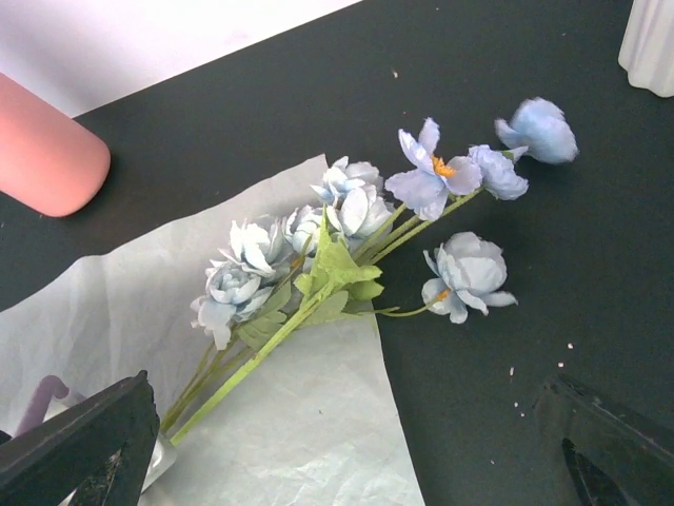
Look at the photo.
the point at <396, 248> distance from the blue heads at <421, 185> = 92 millimetres.
the point at <598, 316> distance from the point at <162, 254> = 396 millimetres.
the point at <638, 297> distance from the point at <456, 206> = 130 millimetres.
